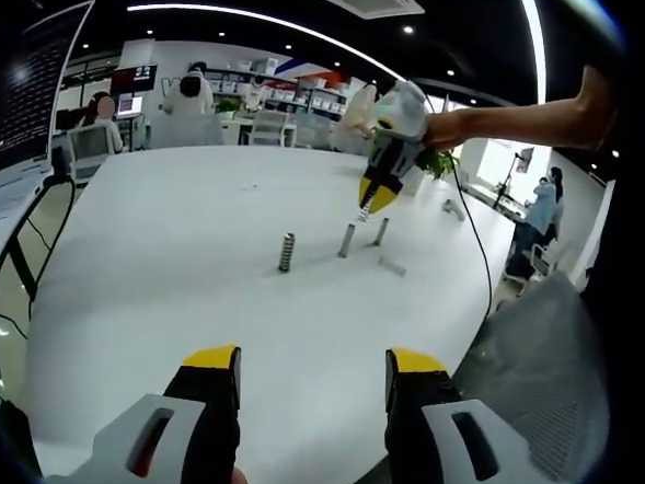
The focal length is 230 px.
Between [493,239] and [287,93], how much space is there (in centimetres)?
570.5

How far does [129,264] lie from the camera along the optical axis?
0.793 feet

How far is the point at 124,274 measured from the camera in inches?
8.83

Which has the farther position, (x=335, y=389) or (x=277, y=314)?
(x=277, y=314)

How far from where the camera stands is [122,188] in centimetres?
41.9

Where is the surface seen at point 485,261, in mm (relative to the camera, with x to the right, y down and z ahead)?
(466, 53, 540)

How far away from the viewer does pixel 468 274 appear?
1.480 feet

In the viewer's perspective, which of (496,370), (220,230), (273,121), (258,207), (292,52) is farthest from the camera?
(292,52)

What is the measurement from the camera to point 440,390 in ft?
0.212

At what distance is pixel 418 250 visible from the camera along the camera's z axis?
48.7cm

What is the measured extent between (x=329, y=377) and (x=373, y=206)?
0.242 metres

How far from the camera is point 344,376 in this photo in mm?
203

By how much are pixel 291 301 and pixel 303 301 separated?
0.015m

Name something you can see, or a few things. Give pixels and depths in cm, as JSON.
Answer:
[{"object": "loose spring", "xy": [391, 265], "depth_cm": 40.0}]

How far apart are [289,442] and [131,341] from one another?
18.1cm

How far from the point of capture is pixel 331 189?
703mm

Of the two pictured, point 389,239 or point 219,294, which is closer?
point 219,294

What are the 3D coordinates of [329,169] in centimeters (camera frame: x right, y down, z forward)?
(2.9, -31.3, 96.2)
